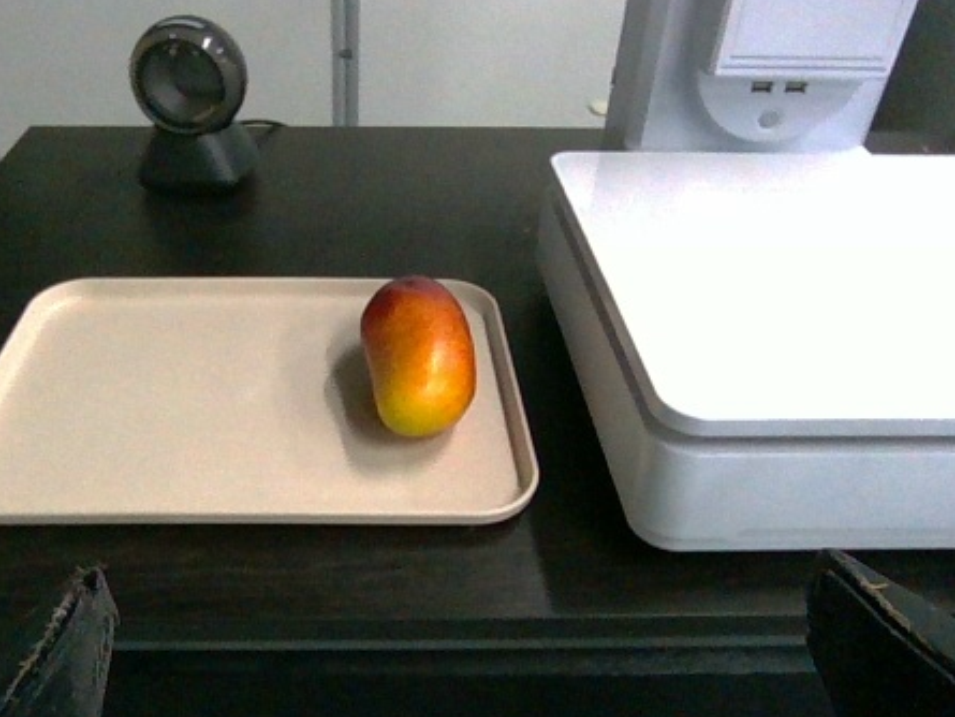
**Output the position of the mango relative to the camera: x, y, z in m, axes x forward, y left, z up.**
0.452, -0.017, 0.031

